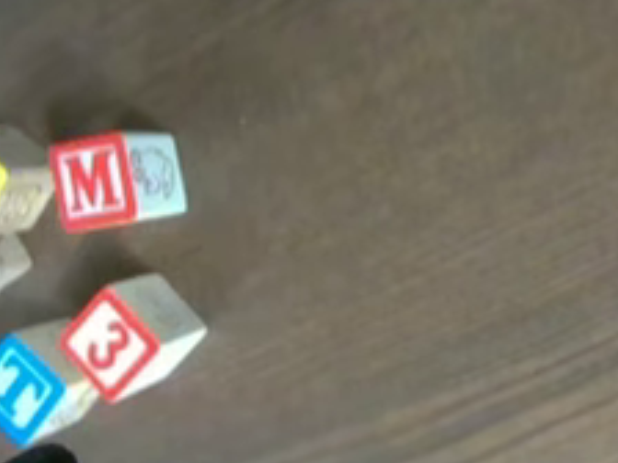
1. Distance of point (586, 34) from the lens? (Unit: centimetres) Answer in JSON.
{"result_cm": 28.7}
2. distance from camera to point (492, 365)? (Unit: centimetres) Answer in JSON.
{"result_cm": 31.4}
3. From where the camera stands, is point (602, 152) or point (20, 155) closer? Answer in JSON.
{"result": "point (602, 152)"}
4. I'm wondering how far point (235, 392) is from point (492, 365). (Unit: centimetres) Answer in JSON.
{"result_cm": 10.0}
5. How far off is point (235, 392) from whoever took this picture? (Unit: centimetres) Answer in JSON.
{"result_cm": 35.6}
